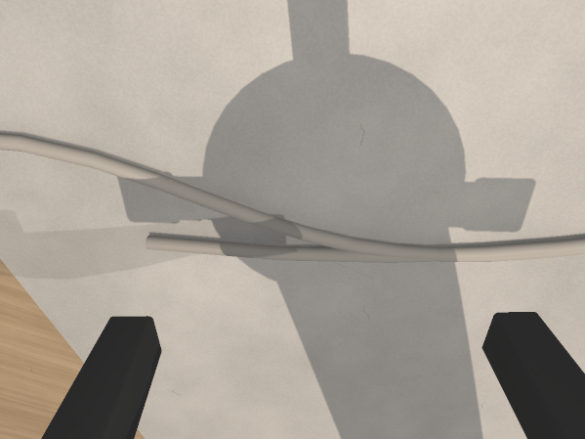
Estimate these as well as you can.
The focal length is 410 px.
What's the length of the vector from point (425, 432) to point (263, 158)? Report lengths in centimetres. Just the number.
15
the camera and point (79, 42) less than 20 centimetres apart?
Yep.
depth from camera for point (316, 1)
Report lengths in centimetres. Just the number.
10
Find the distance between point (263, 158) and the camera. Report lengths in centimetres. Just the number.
13
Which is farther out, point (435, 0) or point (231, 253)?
point (231, 253)
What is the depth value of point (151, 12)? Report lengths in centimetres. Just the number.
11
